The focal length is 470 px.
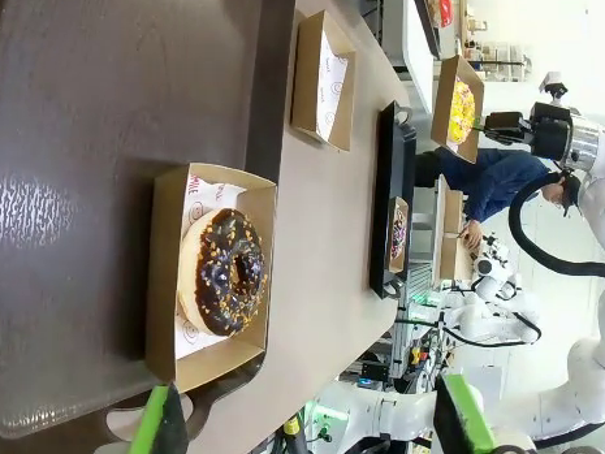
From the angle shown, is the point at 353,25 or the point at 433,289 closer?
the point at 353,25

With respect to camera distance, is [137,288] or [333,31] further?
[333,31]

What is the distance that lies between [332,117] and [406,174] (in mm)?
499

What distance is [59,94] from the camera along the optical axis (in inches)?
8.79

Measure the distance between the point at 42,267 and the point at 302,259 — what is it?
384 millimetres

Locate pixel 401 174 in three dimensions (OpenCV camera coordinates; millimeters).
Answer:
(212, -113, 996)

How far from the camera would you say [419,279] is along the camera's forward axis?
2.698 meters

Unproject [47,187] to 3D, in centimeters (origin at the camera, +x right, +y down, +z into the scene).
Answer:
(-13.4, -2.1, 22.2)

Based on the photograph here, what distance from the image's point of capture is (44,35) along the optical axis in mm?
207

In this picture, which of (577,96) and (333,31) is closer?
(333,31)

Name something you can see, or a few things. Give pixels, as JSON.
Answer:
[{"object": "empty paper-lined box", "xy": [323, 83]}]

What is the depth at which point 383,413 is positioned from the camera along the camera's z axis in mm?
1013

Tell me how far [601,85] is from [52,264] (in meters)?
4.811

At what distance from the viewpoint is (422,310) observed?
2.726m

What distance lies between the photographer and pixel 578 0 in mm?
3708

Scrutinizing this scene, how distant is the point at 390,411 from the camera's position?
101.1cm

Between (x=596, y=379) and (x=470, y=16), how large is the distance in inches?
178.69

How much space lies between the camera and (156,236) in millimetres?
290
